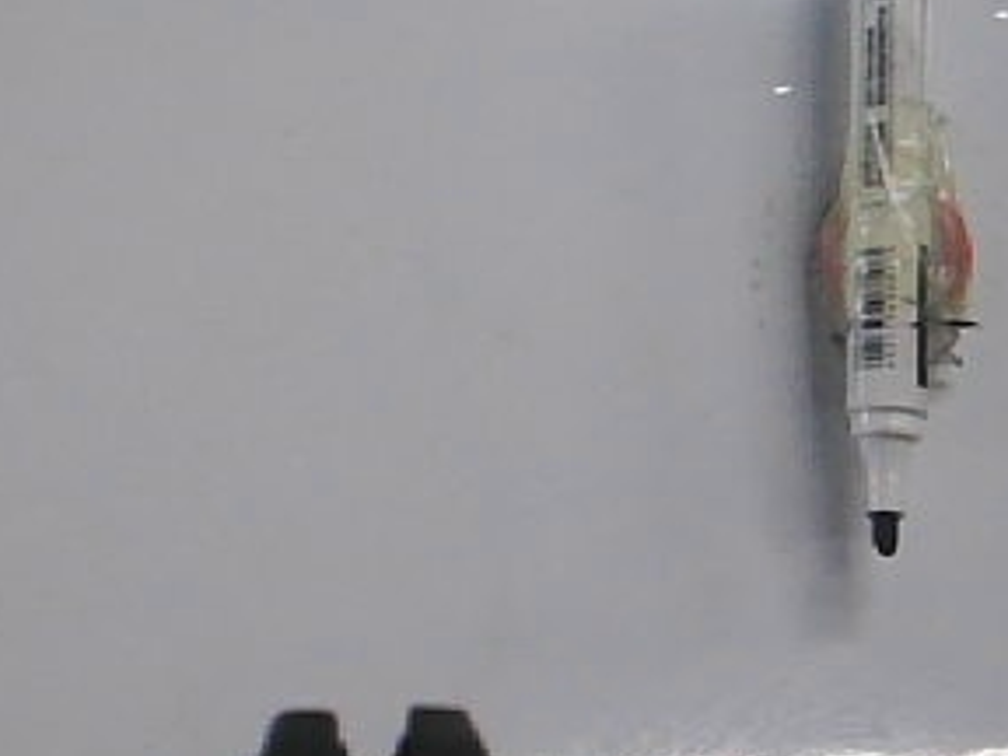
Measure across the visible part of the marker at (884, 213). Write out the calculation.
Physical size ≈ 2.5 cm
Opposite edges: (826, 220), (958, 205)
Apparent size = √((958 − 826)² + (220 − 205)²) = 133 px
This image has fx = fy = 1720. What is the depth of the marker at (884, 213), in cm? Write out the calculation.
Depth = focal length × physical size ÷ apparent size = 1720 × 2.5 ÷ 133 = 32.3 cm
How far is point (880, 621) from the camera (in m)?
0.328
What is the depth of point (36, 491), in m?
0.338
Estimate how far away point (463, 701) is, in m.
0.324
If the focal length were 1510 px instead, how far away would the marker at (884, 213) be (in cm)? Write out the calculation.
Depth = focal length × physical size ÷ apparent size = 1510 × 2.5 ÷ 133 = 28.4 cm
